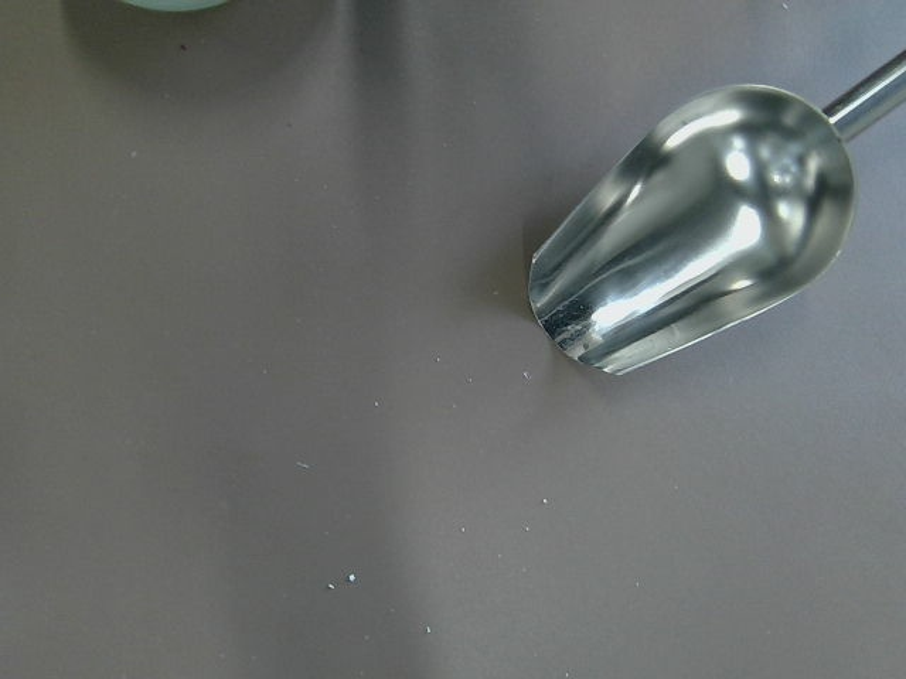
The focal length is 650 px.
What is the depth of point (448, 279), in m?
0.32
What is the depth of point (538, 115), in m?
0.32
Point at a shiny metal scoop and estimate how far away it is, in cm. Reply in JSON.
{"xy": [694, 228], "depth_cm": 29.8}
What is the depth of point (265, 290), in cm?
32.3
